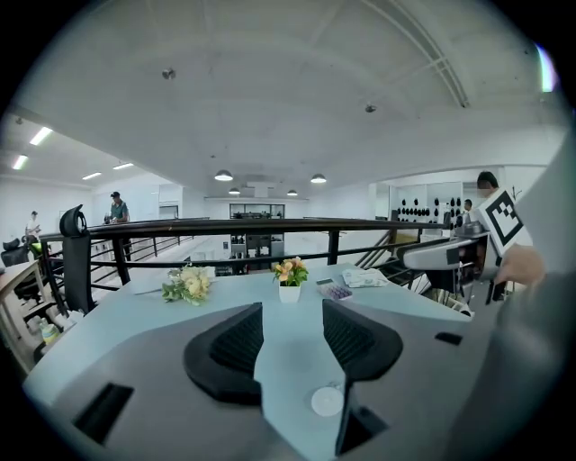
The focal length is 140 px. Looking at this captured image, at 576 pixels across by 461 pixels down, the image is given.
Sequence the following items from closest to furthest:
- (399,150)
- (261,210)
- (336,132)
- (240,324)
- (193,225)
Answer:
(240,324)
(193,225)
(399,150)
(336,132)
(261,210)

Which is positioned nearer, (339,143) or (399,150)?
(399,150)

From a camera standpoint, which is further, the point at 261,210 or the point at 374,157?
the point at 261,210

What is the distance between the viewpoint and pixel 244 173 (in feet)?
16.986

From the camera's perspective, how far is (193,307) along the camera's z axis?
34.4 centimetres

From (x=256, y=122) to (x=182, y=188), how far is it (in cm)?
329.9

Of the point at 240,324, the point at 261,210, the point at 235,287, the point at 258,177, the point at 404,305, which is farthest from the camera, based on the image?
the point at 261,210

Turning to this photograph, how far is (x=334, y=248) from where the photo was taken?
0.891 meters

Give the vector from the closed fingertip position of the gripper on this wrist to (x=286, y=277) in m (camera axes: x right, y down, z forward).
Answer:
(-0.019, 0.079, 0.285)

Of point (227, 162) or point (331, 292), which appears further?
point (227, 162)

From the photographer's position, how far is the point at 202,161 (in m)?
3.692

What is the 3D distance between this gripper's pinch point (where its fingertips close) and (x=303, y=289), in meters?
0.431

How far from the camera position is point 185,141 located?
2.511 m

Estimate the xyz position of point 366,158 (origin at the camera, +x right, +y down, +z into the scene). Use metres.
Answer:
(2.146, -2.099, 3.253)

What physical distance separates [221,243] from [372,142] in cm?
716.0

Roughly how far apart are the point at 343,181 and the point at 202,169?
4.924 metres

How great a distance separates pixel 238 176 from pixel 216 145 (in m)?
2.050

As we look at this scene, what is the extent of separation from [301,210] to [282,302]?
6773 millimetres

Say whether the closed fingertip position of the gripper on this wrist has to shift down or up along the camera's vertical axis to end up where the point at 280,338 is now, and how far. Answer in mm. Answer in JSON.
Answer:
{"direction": "down", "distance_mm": 195}

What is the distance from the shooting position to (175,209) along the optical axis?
12.578ft

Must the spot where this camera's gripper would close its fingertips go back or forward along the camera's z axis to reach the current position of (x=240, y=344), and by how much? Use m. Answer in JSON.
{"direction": "back", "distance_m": 0.045}

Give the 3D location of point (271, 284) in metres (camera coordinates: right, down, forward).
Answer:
(-0.078, 0.212, 0.534)

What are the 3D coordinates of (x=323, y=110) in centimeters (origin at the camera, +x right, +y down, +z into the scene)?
(72.0, -267.7, 231.1)

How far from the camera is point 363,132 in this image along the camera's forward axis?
9.104ft

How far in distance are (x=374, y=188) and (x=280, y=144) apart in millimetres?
3272

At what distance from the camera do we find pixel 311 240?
604.6cm

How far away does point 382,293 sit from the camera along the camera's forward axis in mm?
449
